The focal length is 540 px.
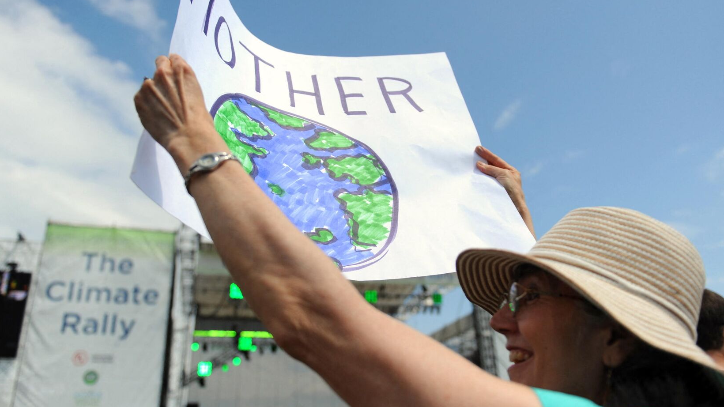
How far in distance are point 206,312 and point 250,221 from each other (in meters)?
22.2

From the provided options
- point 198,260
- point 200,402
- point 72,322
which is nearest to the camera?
point 72,322

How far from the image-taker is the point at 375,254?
140cm

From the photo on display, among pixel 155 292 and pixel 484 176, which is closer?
pixel 484 176

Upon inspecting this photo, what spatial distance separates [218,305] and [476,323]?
31.4 ft

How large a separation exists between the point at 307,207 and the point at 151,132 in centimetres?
58

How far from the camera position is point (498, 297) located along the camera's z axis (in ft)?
4.20

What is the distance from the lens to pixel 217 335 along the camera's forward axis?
22.1m

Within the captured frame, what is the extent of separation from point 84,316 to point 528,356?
10.0 metres

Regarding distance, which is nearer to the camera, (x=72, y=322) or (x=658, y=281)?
(x=658, y=281)

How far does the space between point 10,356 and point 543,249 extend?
1428 cm

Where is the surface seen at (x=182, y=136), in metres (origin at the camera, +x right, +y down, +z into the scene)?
(-0.28, -0.10, 0.84)

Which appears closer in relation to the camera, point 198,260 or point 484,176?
point 484,176

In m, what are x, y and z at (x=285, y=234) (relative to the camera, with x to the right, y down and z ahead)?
(-0.10, 0.04, 0.69)

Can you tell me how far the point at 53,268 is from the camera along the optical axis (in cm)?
960

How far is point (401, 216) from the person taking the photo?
1509mm

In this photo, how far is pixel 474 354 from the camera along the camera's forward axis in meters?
21.4

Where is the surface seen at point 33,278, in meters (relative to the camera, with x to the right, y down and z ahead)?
(-7.52, 1.72, 12.42)

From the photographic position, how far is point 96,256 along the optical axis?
9910 millimetres

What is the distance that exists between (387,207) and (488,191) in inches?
12.7

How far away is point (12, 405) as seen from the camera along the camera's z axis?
8681 millimetres

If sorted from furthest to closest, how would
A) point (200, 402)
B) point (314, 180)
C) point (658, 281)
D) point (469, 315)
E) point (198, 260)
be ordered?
point (200, 402) → point (469, 315) → point (198, 260) → point (314, 180) → point (658, 281)

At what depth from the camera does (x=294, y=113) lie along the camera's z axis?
155 cm
